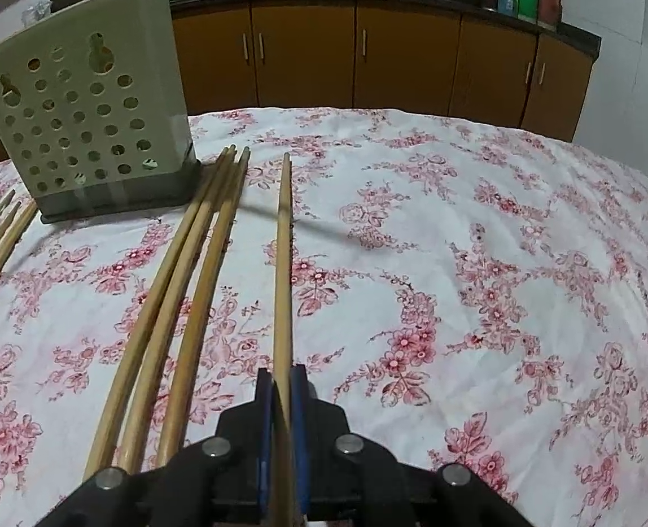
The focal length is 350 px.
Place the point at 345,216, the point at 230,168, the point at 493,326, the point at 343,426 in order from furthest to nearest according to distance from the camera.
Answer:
the point at 230,168
the point at 345,216
the point at 493,326
the point at 343,426

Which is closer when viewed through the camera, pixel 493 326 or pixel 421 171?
pixel 493 326

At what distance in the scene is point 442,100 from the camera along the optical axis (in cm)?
130.2

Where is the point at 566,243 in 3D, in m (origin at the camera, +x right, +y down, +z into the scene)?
(0.175, -0.018, 0.205)

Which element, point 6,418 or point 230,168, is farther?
point 230,168

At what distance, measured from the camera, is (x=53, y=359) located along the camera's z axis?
0.125 metres

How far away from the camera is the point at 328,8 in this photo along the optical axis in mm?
1025

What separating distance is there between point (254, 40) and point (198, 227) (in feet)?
4.055

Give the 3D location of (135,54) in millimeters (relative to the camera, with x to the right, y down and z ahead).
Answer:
(-93, -113, 138)

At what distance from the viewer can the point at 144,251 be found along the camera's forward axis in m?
0.179

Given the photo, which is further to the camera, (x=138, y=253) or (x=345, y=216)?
(x=345, y=216)

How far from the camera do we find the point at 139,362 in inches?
5.10

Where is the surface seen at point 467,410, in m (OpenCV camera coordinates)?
(0.059, 0.057, 0.122)

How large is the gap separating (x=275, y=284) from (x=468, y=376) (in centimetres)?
9.8

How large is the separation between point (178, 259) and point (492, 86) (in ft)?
5.090

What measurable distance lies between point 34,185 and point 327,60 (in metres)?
1.253

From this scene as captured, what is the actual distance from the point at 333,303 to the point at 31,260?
0.664 feet

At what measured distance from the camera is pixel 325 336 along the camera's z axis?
145 mm

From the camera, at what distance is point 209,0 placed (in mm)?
953

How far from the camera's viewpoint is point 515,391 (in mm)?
127

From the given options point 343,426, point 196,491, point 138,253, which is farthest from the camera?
point 138,253

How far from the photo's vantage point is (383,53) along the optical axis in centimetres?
116.2

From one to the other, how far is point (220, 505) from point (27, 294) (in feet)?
0.614
